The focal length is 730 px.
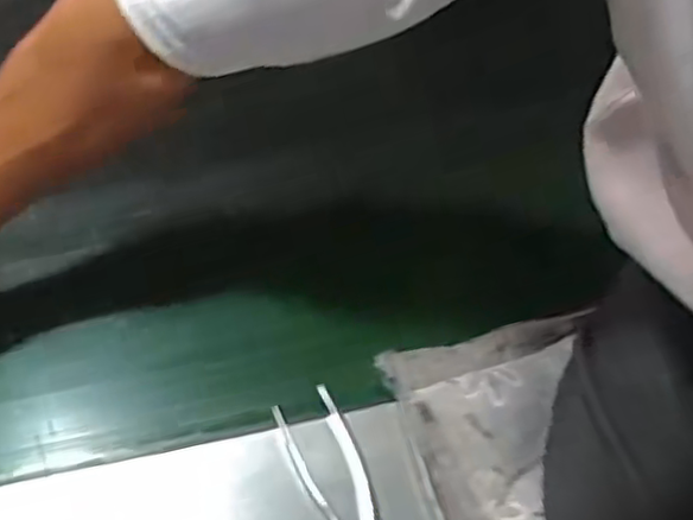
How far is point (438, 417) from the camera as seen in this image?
22.43 inches

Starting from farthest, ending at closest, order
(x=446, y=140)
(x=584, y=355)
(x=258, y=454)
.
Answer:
(x=446, y=140)
(x=258, y=454)
(x=584, y=355)

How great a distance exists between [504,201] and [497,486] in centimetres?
23.4

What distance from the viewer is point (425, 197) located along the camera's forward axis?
666 mm

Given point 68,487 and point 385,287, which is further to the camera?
point 385,287

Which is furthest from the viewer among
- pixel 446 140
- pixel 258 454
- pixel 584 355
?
pixel 446 140

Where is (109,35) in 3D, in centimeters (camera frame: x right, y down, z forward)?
(-12.6, -11.9, 36.8)

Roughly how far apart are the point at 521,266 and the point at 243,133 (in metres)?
0.255

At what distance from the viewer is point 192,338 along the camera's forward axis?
647mm

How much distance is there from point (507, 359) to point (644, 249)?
0.164 meters

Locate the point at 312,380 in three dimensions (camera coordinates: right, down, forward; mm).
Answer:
(-34, 100, 623)

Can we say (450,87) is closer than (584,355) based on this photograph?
No

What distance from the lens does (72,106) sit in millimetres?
389

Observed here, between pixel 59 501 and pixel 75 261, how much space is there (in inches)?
8.34

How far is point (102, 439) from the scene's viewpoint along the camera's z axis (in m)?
0.591

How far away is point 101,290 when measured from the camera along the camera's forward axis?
2.109ft

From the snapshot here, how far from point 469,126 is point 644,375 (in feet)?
0.810

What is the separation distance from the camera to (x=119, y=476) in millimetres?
551

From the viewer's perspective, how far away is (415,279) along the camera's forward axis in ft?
2.209

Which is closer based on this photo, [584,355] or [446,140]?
[584,355]

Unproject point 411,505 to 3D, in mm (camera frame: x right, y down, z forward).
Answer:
(41, 183, 583)

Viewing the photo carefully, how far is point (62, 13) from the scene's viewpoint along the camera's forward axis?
0.359 m

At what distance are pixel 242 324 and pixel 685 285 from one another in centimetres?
33.8
